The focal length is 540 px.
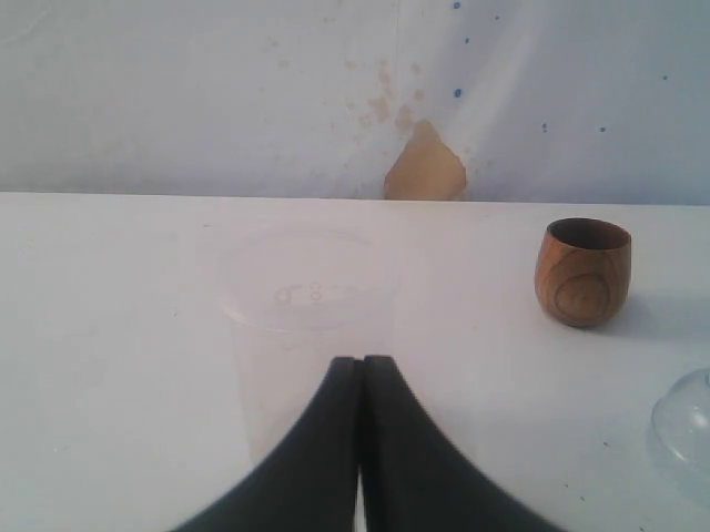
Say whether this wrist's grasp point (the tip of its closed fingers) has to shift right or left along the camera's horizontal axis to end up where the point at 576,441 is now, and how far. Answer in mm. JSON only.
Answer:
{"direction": "right", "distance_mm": 142}

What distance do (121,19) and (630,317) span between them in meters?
0.682

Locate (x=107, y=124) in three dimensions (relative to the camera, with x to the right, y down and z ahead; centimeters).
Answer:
(-34.7, -16.5, 77.2)

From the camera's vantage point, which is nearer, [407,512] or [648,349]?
[407,512]

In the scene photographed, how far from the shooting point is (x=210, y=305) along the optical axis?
0.512 meters

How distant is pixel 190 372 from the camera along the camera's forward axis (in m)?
0.424

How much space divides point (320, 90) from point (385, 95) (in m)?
0.088

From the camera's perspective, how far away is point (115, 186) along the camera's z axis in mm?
819

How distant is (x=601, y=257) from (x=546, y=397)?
12.1 centimetres

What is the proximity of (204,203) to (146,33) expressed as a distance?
9.00 inches

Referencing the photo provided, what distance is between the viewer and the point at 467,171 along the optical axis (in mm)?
775

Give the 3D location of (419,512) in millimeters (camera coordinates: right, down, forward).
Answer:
(7, 31, 63)

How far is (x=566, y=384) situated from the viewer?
40.9cm

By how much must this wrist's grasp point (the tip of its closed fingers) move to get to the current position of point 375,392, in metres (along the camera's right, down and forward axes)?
(0.002, -0.005, -0.023)

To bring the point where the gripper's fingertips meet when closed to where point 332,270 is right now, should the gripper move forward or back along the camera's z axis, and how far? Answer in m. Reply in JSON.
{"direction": "forward", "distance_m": 0.179}

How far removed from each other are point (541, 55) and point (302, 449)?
0.721 metres

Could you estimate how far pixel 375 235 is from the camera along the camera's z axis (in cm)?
65.7

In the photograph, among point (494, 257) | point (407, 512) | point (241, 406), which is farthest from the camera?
point (494, 257)

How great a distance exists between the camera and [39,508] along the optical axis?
31.5cm

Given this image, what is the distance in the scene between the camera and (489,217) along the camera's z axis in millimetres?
704

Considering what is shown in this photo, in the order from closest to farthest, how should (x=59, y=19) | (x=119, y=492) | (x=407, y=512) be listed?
(x=407, y=512) < (x=119, y=492) < (x=59, y=19)

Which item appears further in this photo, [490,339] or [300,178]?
[300,178]

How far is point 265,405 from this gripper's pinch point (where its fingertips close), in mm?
196

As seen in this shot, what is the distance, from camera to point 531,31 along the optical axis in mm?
690

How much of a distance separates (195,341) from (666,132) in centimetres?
64.9

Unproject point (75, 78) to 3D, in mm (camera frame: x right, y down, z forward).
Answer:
(-375, -221, 744)

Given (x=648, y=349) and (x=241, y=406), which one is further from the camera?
(x=648, y=349)
